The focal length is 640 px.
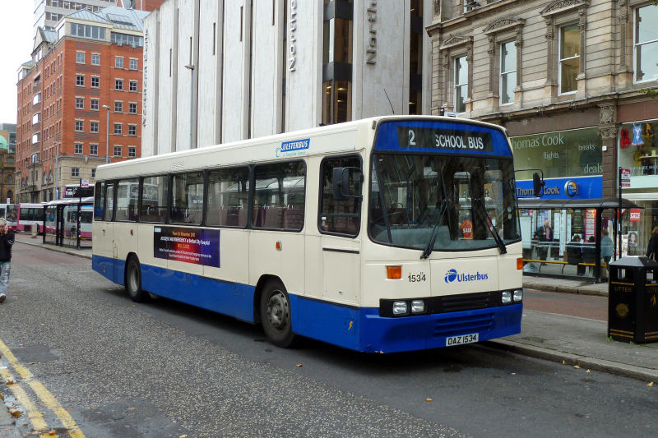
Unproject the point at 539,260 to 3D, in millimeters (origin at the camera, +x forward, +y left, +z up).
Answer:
(20422, -6710, -1308)

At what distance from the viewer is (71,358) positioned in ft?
26.1

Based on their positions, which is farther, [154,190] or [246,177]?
[154,190]

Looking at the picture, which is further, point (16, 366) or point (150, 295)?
point (150, 295)

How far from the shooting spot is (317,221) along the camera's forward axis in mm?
7875

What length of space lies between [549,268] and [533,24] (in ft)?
33.8

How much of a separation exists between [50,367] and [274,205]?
342 cm

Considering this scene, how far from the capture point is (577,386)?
6828mm

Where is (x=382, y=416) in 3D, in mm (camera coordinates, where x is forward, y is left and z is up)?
(5723, -480, -1759)

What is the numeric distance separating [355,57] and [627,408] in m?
27.7

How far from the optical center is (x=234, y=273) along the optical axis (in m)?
9.63

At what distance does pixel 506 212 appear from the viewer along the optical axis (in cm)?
805

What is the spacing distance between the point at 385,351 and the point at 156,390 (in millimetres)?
2436

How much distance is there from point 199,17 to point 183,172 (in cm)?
3677

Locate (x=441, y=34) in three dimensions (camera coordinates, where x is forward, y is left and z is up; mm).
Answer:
(29234, -5112, 8389)

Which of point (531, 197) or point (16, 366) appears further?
point (531, 197)

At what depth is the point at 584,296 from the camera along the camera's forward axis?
1661 cm

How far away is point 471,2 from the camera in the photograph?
2738 cm

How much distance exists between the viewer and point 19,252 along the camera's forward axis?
31.7m

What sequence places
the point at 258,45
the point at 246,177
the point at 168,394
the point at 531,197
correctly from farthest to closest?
the point at 258,45, the point at 531,197, the point at 246,177, the point at 168,394

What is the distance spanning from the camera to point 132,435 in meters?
5.22

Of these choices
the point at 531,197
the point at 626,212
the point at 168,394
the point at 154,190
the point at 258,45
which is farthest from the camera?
the point at 258,45

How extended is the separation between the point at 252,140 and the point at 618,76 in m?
17.1
